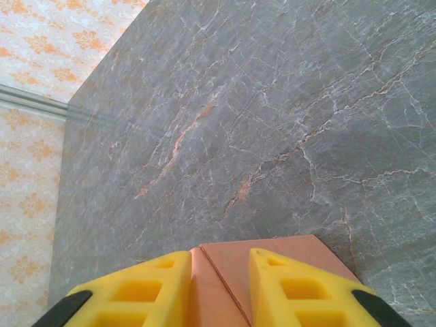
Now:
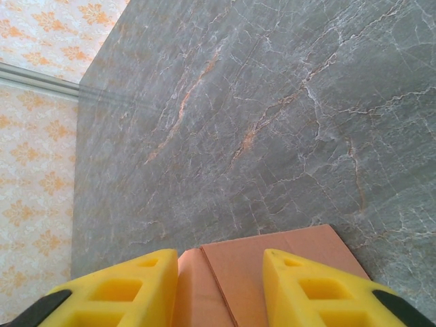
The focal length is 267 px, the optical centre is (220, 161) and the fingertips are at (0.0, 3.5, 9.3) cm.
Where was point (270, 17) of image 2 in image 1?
[267, 73]
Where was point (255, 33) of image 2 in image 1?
[252, 86]
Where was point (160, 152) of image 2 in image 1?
[151, 189]
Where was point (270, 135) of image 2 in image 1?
[265, 190]
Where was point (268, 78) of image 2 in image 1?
[264, 132]
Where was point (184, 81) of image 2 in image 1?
[179, 121]
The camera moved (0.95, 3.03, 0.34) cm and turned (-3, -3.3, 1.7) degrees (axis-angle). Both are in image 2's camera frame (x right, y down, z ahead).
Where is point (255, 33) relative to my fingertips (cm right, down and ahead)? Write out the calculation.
In image 1: (252, 86)
Lens distortion: small
With the camera's turn undone = (252, 86) rotated by (3, 3.3, -1.7) degrees = (266, 69)
Disparity in y = 69 − 33 = 36 px
Pixels from centre = 69 − 161 = -92 px
Depth = (focal length × move down − pixels from centre × move ahead) / disparity = (267 × 3.03 − (-92) × 0.34) / 36 = (809.01 − (-31.28)) / 36 = 840.29 / 36 = 23.3 cm
Right of the camera = (x − centre x) × depth / focal length = (255 − 220) × 23.3 / 267 = 3.1 cm
Down from the camera = (y − centre y) × depth / focal length = (33 − 161) × 23.3 / 267 = -11.2 cm
Offset = (right, down, depth) − fingertips = (3.1, -11.2, 23.3) − (0.0, 3.5, 9.3) = (3.1, -14.7, 14.0) cm
Between the fingers? no
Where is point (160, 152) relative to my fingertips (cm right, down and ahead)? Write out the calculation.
In image 1: (151, 189)
Lens distortion: small
With the camera's turn undone = (151, 189) rotated by (3, 3.3, -1.7) degrees = (168, 176)
Disparity in y = 176 − 152 = 24 px
Pixels from centre = 176 − 161 = 15 px
Depth = (focal length × move down − pixels from centre × move ahead) / disparity = (267 × 3.03 − 15 × 0.34) / 24 = (809.01 − 5.1) / 24 = 803.91 / 24 = 33.5 cm
Right of the camera = (x − centre x) × depth / focal length = (160 − 220) × 33.5 / 267 = -7.5 cm
Down from the camera = (y − centre y) × depth / focal length = (152 − 161) × 33.5 / 267 = -1.1 cm
Offset = (right, down, depth) − fingertips = (-7.5, -1.1, 33.5) − (0.0, 3.5, 9.3) = (-7.5, -4.6, 24.2) cm
Between the fingers? no
